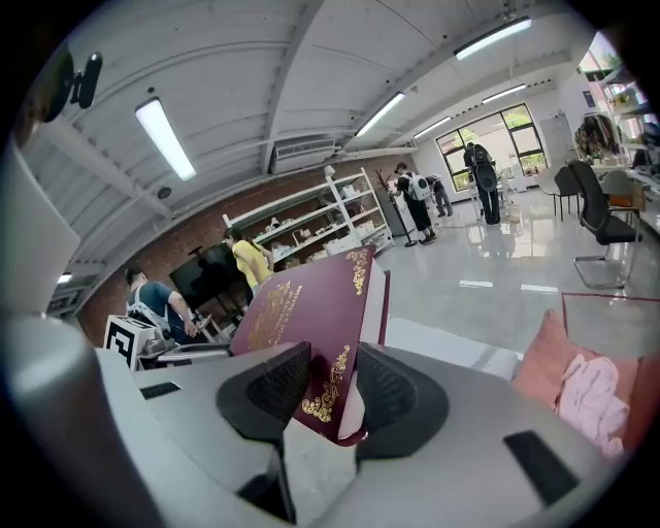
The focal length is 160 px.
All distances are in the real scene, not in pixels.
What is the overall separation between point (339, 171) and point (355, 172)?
0.494 m

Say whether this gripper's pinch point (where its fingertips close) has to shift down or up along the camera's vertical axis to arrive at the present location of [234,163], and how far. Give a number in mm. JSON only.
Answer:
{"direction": "up", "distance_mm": 1861}

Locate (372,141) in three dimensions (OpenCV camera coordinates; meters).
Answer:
(1.164, -3.641, 3.823)

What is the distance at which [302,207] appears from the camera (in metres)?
3.241

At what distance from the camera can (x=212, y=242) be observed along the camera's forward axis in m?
2.445

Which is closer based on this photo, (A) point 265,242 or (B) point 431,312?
(B) point 431,312

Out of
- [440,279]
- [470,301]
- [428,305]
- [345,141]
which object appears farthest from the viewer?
[345,141]

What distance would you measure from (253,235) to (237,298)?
1216mm

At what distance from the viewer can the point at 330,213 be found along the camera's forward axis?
11.532 feet

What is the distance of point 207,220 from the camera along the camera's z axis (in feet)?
7.851

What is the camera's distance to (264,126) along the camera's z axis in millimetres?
1760

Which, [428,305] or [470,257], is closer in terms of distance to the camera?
[428,305]

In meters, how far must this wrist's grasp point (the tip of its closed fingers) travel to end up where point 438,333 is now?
0.861

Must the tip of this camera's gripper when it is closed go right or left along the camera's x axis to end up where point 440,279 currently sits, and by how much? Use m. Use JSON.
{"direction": "right", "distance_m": 1.378}

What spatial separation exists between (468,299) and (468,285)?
24.9 centimetres

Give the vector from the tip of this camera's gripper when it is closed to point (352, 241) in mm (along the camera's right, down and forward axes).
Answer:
(318, -426, 2448)

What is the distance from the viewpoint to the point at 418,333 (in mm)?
752

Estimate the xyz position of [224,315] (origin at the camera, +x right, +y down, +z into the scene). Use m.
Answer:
(-2.027, 0.947, 2.443)

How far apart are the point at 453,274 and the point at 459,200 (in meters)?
4.919

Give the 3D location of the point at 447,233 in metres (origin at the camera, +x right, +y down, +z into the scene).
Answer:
(2.456, -0.661, 2.881)

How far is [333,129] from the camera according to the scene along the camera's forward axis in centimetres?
254.8

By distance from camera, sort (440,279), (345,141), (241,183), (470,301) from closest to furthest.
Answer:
(470,301)
(440,279)
(241,183)
(345,141)

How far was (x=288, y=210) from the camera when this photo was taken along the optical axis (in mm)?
3101

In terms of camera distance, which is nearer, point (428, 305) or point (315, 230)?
point (428, 305)

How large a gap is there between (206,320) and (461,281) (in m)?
3.749

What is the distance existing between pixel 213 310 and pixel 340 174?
4.176m

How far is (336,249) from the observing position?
282.7cm
